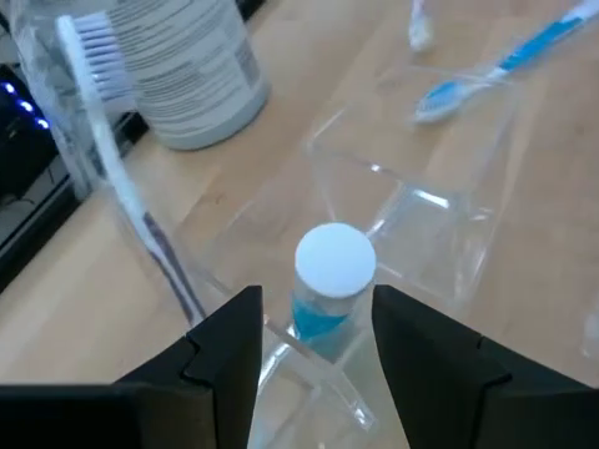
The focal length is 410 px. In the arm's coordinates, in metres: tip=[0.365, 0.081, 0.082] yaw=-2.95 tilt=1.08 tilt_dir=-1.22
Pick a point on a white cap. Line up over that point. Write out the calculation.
White cap: at (333, 256)
Going straight down, the gripper lands at: (362, 402)
Gap right in the image ≈ 0.006 m, ignoring height (the point only appears left of the landing spot because of the viewpoint)
Gap up in the image ≈ 0.016 m
Image right, in the arm's axes = (cos(yaw), sin(yaw)) = (cos(-2.95), sin(-2.95)) = (-0.982, -0.190)
Image up, in the arm's axes = (-sin(yaw), cos(yaw)) = (0.190, -0.982)
Move = gap right × image right + gap up × image up = 0.006 × (-0.982, -0.190) + 0.016 × (0.190, -0.982) = (-0.003, -0.017) m
Target = tip + move = (0.365, 0.081) + (-0.003, -0.017) = (0.362, 0.064) m
Distance to move = √((-0.003)² + (-0.017)²) = 0.017 m
Lined up before moving (within 0.02 m)? 0.017 < 0.02, so yes
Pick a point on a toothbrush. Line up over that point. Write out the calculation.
Toothbrush: at (444, 99)
Going straight down, the gripper lands at: (362, 402)
Gap right in the image ≈ 0.081 m
Gap up in the image ≈ 0.184 m
Image right, in the arm's axes = (cos(yaw), sin(yaw)) = (cos(-2.95), sin(-2.95)) = (-0.982, -0.190)
Image up, in the arm's axes = (-sin(yaw), cos(yaw)) = (0.190, -0.982)
Move = gap right × image right + gap up × image up = 0.081 × (-0.982, -0.190) + 0.184 × (0.190, -0.982) = (-0.045, -0.196) m
Target = tip + move = (0.365, 0.081) + (-0.045, -0.196) = (0.320, -0.115) m
Distance to move = √((-0.045)² + (-0.196)²) = 0.201 m
Lined up before moving (within 0.02 m)? 0.201 ≥ 0.02, so no
